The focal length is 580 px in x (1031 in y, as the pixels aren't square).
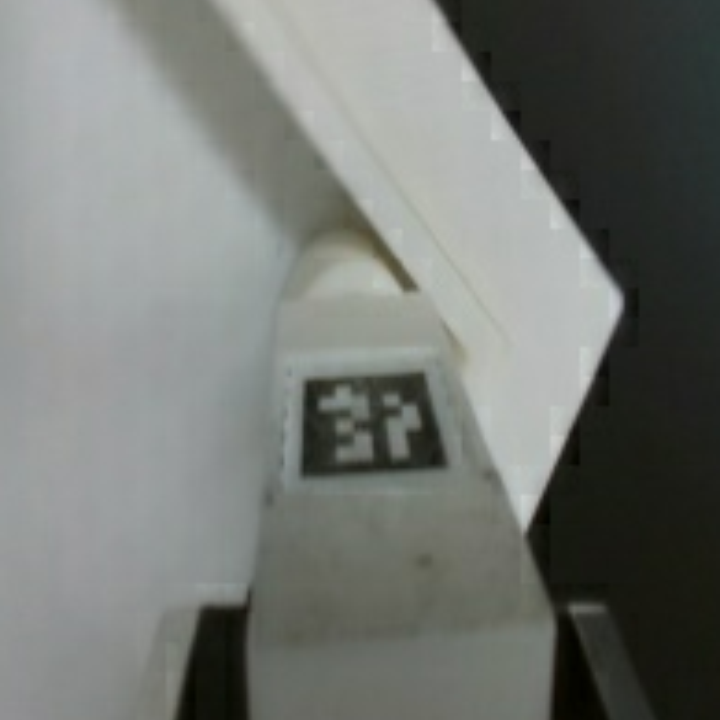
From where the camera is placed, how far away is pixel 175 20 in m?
0.138

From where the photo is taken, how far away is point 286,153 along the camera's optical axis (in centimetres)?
14.6

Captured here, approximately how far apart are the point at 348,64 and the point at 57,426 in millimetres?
91

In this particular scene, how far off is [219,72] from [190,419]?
51 millimetres

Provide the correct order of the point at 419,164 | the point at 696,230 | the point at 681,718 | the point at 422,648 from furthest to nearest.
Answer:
the point at 681,718
the point at 696,230
the point at 419,164
the point at 422,648

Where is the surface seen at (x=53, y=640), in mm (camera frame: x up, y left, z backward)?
(-42, 82, -155)

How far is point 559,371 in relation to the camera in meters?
0.137

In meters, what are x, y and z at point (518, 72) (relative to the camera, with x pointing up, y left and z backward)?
(0.043, -0.042, -0.154)

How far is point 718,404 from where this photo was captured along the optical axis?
0.584 feet

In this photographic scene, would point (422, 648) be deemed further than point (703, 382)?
No

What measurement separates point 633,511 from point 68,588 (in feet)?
0.529

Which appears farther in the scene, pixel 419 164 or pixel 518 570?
pixel 419 164

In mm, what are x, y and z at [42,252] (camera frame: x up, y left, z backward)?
(15, 77, -141)

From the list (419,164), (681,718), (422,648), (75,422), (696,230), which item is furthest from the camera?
(681,718)

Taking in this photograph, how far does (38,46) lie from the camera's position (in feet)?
0.440

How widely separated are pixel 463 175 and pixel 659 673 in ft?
0.404

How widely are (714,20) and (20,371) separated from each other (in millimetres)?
190

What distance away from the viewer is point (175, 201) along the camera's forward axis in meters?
0.144

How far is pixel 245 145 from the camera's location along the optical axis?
0.474ft

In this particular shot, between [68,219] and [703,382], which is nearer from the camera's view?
[68,219]

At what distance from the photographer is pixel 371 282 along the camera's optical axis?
13.4 centimetres

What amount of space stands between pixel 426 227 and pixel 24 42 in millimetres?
96

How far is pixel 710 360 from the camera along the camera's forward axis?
6.90 inches
